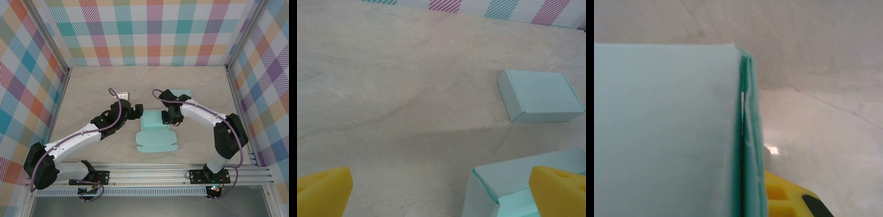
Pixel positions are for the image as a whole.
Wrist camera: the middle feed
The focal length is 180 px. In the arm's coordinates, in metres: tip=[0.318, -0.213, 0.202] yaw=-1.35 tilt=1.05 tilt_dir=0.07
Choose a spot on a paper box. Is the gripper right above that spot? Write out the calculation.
Paper box: pixel (514, 176)
Spot straight below the gripper: (407, 205)
Gap right in the image ≈ 0.090 m
Gap up in the image ≈ 0.016 m
Image right, in the arm's axes = (cos(yaw), sin(yaw)) = (cos(-1.35), sin(-1.35)) = (0.219, -0.976)
Image up, in the arm's axes = (-sin(yaw), cos(yaw)) = (0.976, 0.219)
Move = gap right · image right + gap up · image up = 0.090 · (0.219, -0.976) + 0.016 · (0.976, 0.219) = (0.035, -0.084) m
Goal = tip + move = (0.318, -0.213) + (0.035, -0.084) = (0.353, -0.297) m
Distance to move = √(0.035² + (-0.084)²) = 0.091 m
Lined up (within 0.02 m)? 0.091 ≥ 0.02, so no
